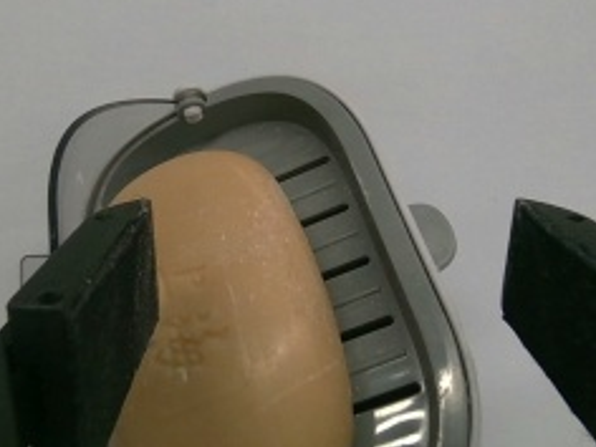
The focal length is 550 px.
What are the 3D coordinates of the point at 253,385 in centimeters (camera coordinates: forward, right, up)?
(11.2, -0.9, -3.3)

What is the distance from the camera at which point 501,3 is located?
0.28 meters

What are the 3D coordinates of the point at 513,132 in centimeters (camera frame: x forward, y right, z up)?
(23.1, 9.0, 3.8)

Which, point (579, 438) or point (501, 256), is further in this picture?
point (501, 256)

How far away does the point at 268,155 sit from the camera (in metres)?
0.16

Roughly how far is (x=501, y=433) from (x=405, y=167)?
98 mm

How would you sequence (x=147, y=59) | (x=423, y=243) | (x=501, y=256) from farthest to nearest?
(x=147, y=59)
(x=501, y=256)
(x=423, y=243)

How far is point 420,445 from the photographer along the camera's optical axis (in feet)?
0.40

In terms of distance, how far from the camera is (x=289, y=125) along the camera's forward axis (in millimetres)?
166

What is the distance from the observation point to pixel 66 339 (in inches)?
2.49

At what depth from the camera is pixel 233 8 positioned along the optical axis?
0.25 meters

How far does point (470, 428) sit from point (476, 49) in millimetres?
193

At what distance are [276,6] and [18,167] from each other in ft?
0.46

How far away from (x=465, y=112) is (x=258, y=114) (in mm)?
109

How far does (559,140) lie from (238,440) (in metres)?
0.19

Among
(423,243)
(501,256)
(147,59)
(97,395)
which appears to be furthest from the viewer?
(147,59)

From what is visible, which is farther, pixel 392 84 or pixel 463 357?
pixel 392 84

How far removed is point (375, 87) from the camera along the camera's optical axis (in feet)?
0.78

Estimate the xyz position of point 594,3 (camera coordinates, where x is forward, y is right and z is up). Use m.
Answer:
(0.288, 0.155, 0.115)

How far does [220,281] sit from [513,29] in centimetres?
23.0

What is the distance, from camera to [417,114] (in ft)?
0.76

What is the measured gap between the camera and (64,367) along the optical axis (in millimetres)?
64

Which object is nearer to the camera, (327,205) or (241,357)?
(241,357)
